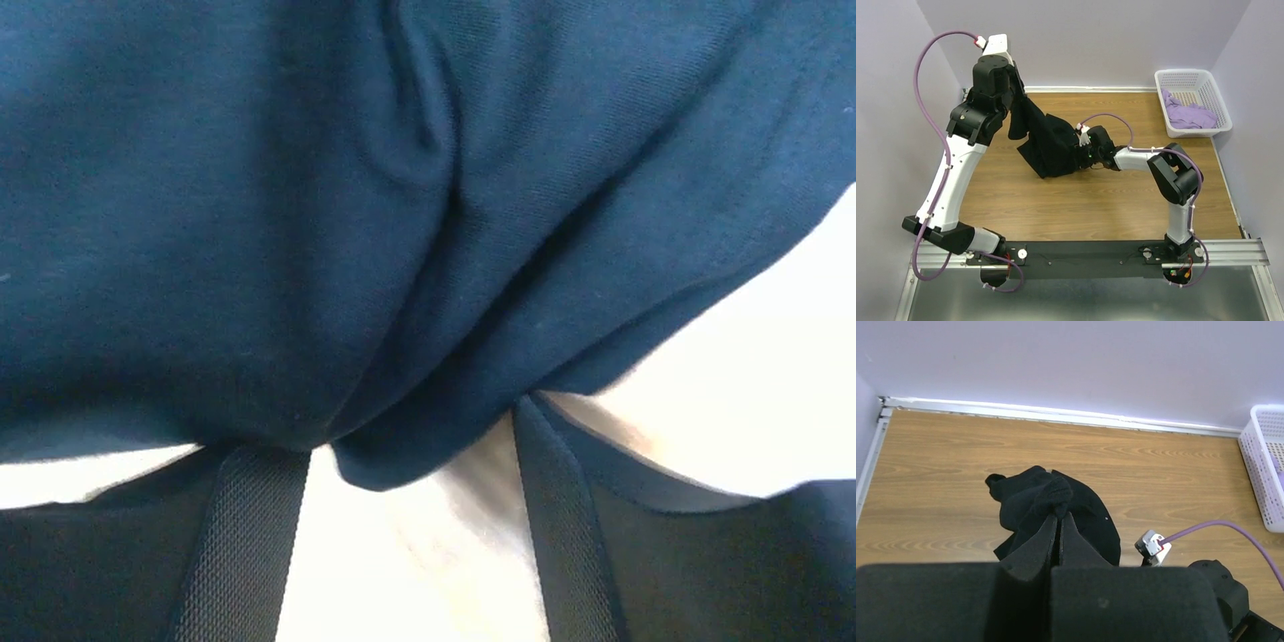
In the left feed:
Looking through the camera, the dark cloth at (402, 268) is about 11 centimeters away.
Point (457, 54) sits 11 centimeters from the camera.
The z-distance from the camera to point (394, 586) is 18 centimeters.
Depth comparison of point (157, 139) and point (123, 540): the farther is point (157, 139).
